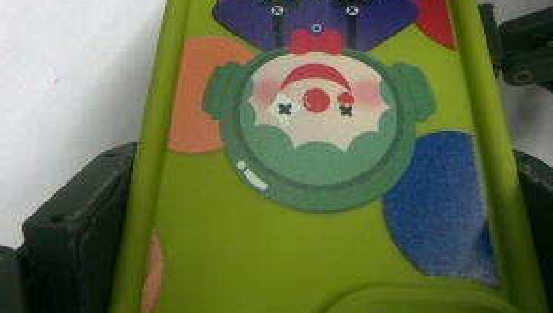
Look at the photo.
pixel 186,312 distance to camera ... 0.07 m
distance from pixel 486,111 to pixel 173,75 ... 0.06 m
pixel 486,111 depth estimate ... 0.08 m
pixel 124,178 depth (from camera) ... 0.07 m
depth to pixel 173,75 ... 0.08 m
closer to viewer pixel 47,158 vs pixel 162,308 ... pixel 162,308
